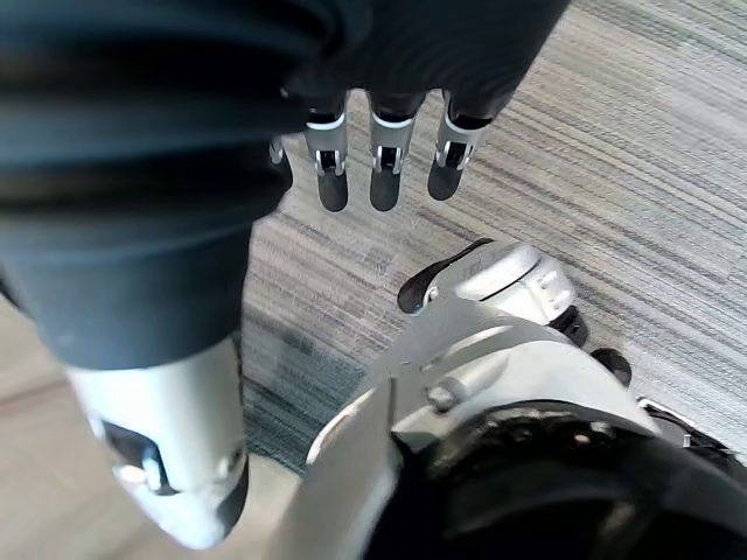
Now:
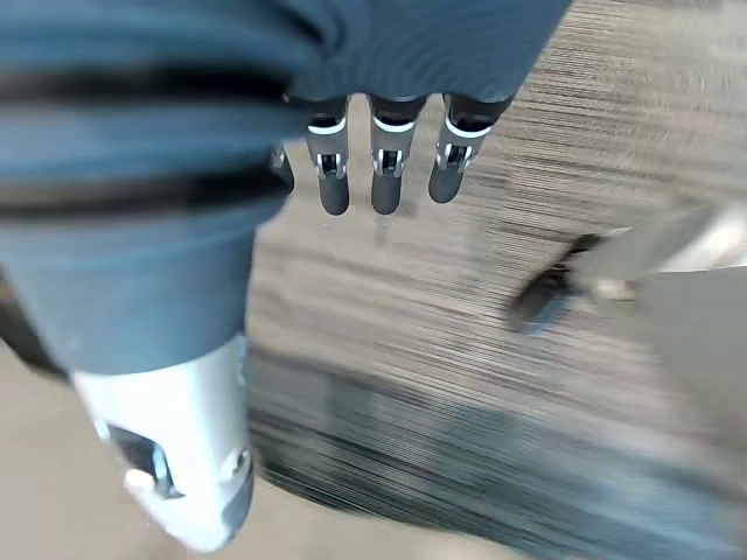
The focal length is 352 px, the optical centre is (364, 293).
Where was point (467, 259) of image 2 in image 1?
[383, 237]
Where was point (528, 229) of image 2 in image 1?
[443, 223]
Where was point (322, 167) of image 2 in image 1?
on the gripper
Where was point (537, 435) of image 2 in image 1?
hidden
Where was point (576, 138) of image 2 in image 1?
[509, 147]
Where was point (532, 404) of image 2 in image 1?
hidden
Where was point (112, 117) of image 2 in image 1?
on the gripper
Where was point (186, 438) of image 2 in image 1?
on the gripper
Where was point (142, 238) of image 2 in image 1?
on the gripper
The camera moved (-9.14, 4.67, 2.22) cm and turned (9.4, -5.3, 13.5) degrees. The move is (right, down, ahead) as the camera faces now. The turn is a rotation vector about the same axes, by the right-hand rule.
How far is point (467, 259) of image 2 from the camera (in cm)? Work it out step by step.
Match in image 1: (383, 237)
Lens distortion: small
Without the rotation = (383, 237) rotated by (-9.4, 5.3, -13.5) degrees = (408, 288)
Disparity in x = 408 - 467 = -59 px
Pixels from centre = 408 - 364 = 44 px
Depth = (focal length * move right - pixels from centre * move ahead) / disparity = (352 * (-9.14) - 44 * 2.22) / (-59) = (-3217.28 - 97.68) / (-59) = -3314.96 / (-59) = 56.2 cm
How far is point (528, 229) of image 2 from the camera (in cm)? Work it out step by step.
Match in image 1: (443, 223)
Lens distortion: small
Without the rotation = (443, 223) rotated by (-9.4, 5.3, -13.5) degrees = (464, 260)
Disparity in x = 464 - 528 = -64 px
Pixels from centre = 464 - 364 = 100 px
Depth = (focal length * move right - pixels from centre * move ahead) / disparity = (352 * (-9.14) - 100 * 2.22) / (-64) = (-3217.28 - 222) / (-64) = -3439.28 / (-64) = 53.7 cm
